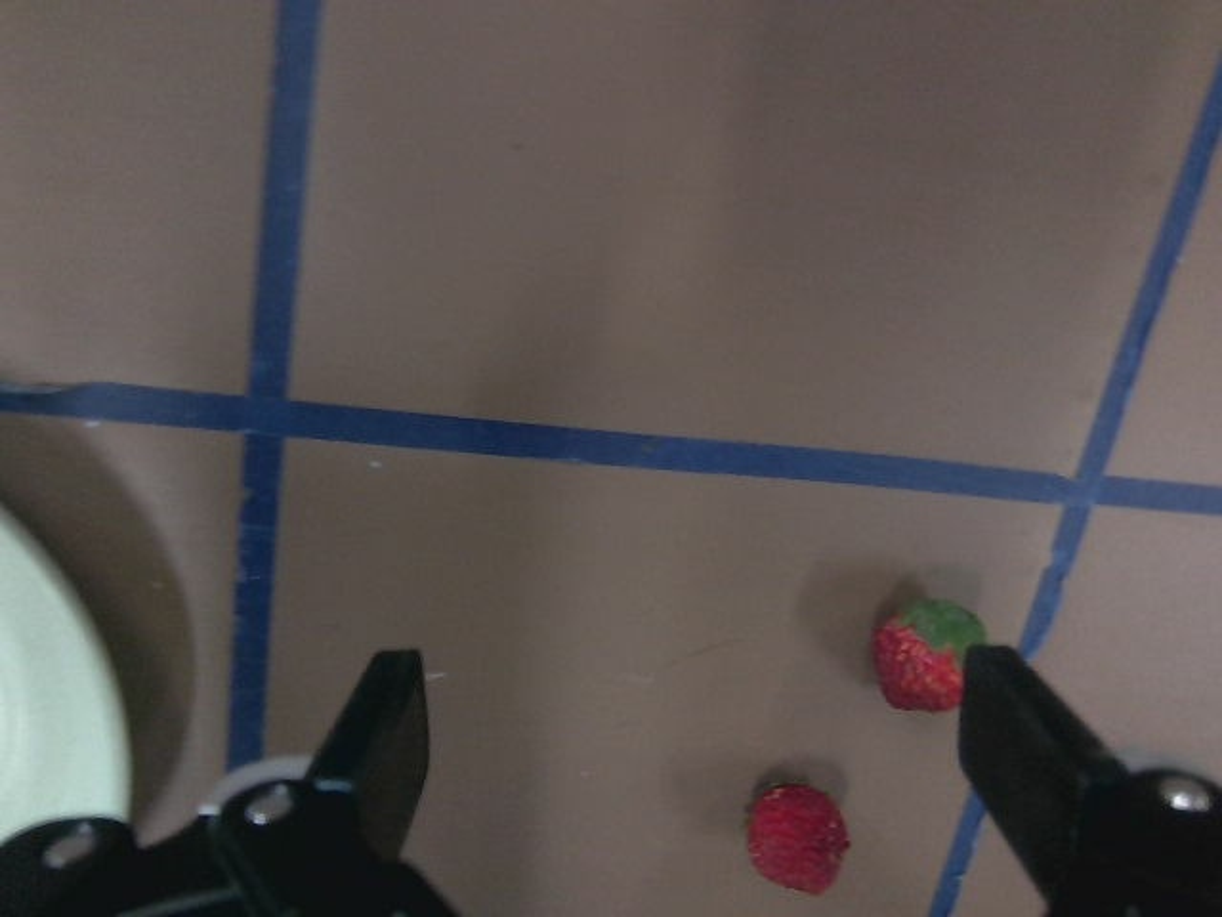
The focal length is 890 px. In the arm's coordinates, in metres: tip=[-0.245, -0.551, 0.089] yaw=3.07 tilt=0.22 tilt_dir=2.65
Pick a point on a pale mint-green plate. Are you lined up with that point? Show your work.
Pale mint-green plate: pixel (65, 755)
Where the gripper would land: (607, 499)
Error right in the picture ~ -0.142 m
Error up in the picture ~ -0.054 m
Picture right, in the arm's axes = (cos(yaw), sin(yaw)) = (cos(3.07), sin(3.07)) = (-0.997, 0.072)
Picture up, in the arm's axes = (-sin(yaw), cos(yaw)) = (-0.072, -0.997)
Move = error right * picture right + error up * picture up = -0.142 * (-0.997, 0.072) + (-0.054) * (-0.072, -0.997) = (0.145, 0.044) m
Goal = tip + move = (-0.245, -0.551) + (0.145, 0.044) = (-0.100, -0.507) m
Length of the move = sqrt(0.145**2 + 0.044**2) = 0.152 m
Lined up (within 0.02 m)? 0.152 >= 0.02, so no
